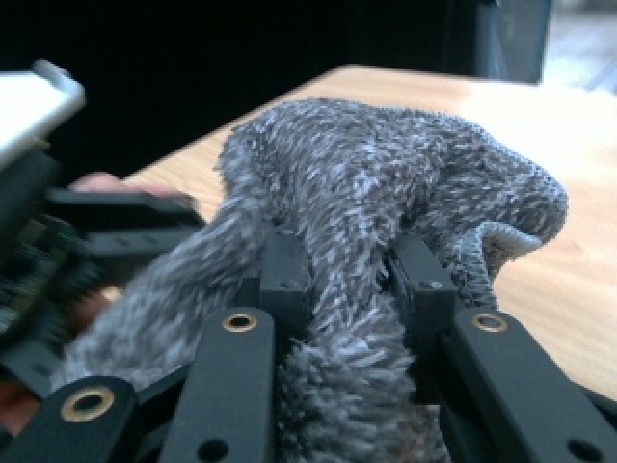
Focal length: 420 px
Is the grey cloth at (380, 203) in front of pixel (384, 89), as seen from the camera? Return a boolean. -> true
